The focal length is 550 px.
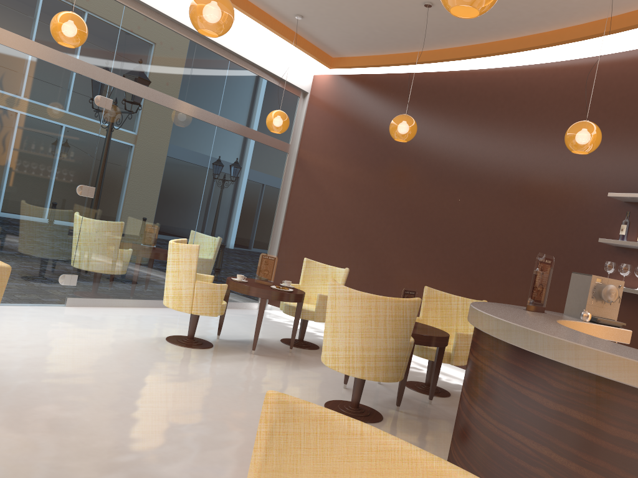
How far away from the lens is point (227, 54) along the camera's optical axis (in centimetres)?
736

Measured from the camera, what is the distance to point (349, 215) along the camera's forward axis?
8036 mm

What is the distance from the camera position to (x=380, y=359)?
160 inches

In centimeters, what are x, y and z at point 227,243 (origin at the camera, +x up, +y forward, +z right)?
(-7, 795, -132)

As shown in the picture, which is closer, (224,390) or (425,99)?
(224,390)

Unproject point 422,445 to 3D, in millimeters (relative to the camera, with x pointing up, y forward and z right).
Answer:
(-1478, 3941, 736)

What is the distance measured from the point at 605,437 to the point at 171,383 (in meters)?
3.05

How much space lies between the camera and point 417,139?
748cm

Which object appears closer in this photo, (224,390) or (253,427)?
(253,427)

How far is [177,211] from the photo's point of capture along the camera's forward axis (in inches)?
281

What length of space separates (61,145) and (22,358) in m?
2.58

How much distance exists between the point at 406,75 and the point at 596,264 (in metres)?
3.69

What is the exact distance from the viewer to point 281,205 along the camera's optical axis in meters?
8.74

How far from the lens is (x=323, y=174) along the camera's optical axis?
840 cm

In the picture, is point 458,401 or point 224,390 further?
point 458,401

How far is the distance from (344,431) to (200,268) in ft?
22.3

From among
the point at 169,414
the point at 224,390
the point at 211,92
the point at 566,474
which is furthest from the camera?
the point at 211,92

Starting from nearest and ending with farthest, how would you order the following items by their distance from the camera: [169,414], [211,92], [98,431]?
[98,431] < [169,414] < [211,92]

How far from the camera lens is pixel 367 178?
26.0ft

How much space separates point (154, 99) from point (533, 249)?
15.5 feet

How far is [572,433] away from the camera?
230 centimetres

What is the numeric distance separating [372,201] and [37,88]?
4355 mm

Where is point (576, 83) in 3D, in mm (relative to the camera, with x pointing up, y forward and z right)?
(1703, 6052, 2822)
